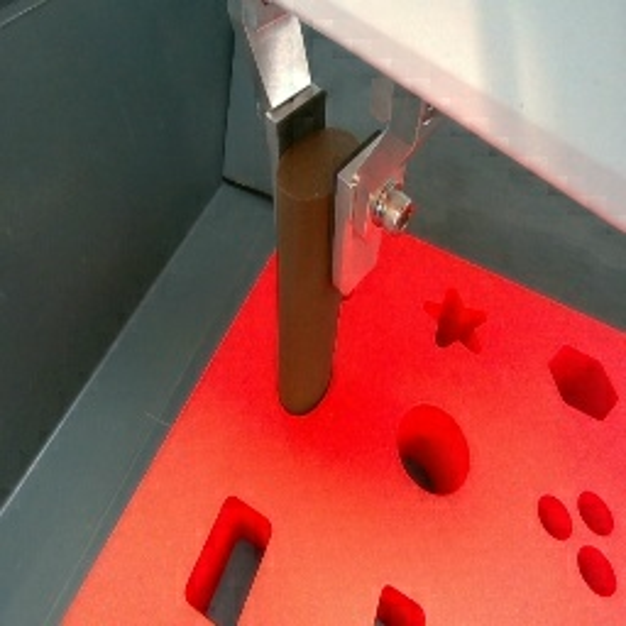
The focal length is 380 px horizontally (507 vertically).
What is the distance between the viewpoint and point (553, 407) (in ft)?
0.640

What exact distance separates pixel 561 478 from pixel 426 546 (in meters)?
0.073

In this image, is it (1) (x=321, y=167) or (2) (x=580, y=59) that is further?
(1) (x=321, y=167)

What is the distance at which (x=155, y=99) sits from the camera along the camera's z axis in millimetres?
273

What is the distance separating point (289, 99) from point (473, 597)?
0.519 ft

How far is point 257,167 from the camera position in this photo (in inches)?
13.61

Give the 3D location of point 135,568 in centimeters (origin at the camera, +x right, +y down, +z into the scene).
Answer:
(-6.8, 7.7, 15.1)

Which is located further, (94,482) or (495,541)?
(94,482)

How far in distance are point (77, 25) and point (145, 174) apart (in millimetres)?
76

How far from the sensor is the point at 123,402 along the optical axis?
0.242 metres

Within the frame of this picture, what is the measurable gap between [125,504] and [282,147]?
0.176 m

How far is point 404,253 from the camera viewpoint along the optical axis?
0.810ft

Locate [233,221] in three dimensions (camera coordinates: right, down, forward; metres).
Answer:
(-0.062, -0.059, 0.329)

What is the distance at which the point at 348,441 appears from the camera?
18.2 cm

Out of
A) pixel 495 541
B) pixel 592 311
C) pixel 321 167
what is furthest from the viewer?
pixel 592 311

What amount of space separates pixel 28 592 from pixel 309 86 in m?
0.222

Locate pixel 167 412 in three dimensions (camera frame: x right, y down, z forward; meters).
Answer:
(-0.087, 0.047, 0.240)

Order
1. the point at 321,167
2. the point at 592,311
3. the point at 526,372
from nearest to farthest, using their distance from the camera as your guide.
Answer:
the point at 321,167 → the point at 526,372 → the point at 592,311

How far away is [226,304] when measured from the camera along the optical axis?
28.4cm

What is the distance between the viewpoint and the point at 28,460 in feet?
0.714

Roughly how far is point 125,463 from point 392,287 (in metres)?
0.176

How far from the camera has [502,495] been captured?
171 mm
